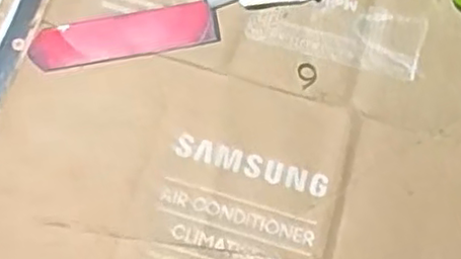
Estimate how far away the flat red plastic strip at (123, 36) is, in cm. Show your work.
Edges: (27, 53), (217, 21)
True size ~ 15.9 cm
Apparent size = sqrt((217 - 27)**2 + (53 - 21)**2) = 193 px
Focal length ~ 690 px
Depth = focal length * true size / apparent size = 690 * 15.9 / 193 = 56.8 cm
